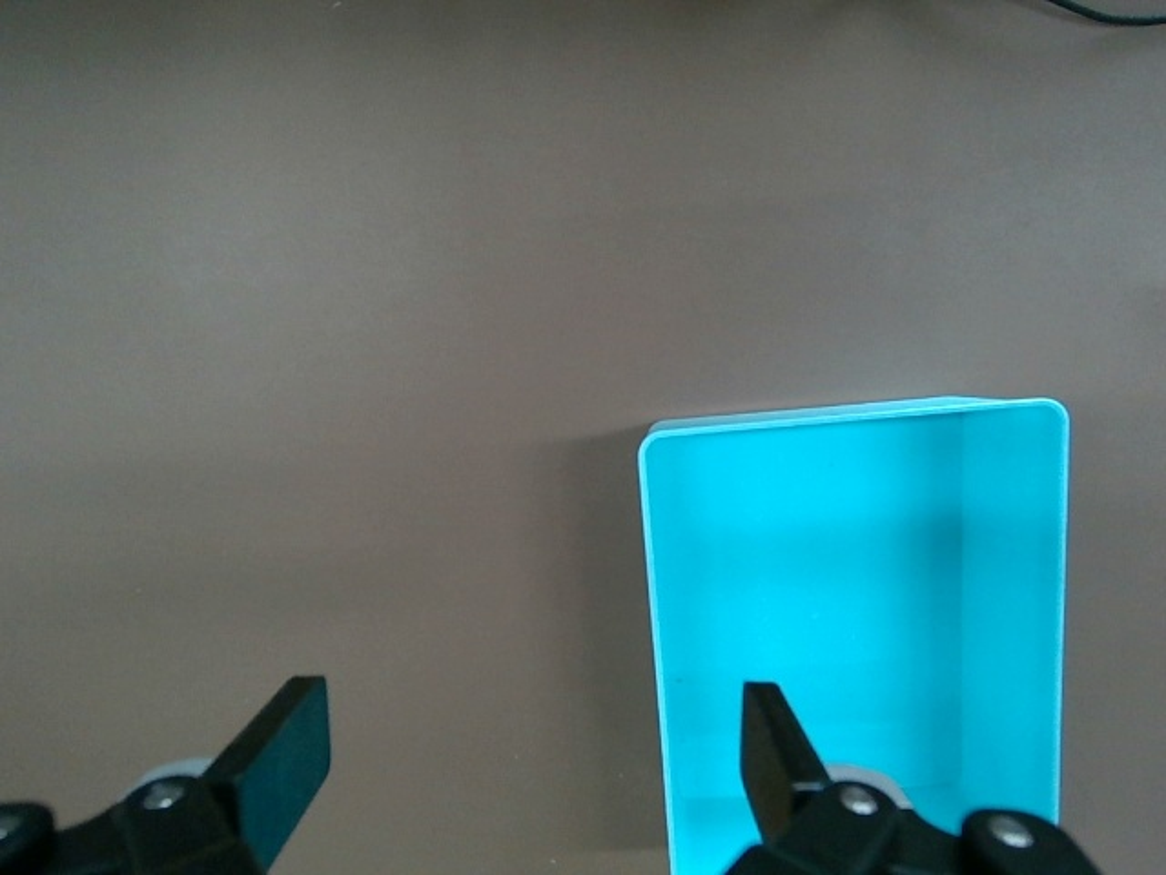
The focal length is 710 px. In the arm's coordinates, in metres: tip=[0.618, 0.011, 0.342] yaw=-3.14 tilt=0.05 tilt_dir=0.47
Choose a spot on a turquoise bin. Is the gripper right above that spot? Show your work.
Turquoise bin: at (860, 556)
Going straight down, the gripper lands at: (590, 456)
Offset right in the picture ≈ 0.193 m
Offset up in the picture ≈ -0.074 m
Picture right, in the arm's axes = (cos(yaw), sin(yaw)) = (cos(-3.14), sin(-3.14)) = (-1.000, -0.002)
Picture up, in the arm's axes = (-sin(yaw), cos(yaw)) = (0.002, -1.000)
Move = offset right * picture right + offset up * picture up = 0.193 * (-1.000, -0.002) + (-0.074) * (0.002, -1.000) = (-0.193, 0.074) m
New position = tip + move = (0.618, 0.011) + (-0.193, 0.074) = (0.425, 0.085) m
Length of the move = sqrt((-0.193)^2 + 0.074^2) = 0.207 m
Lined up (within 0.02 m)? 0.207 >= 0.02, so no
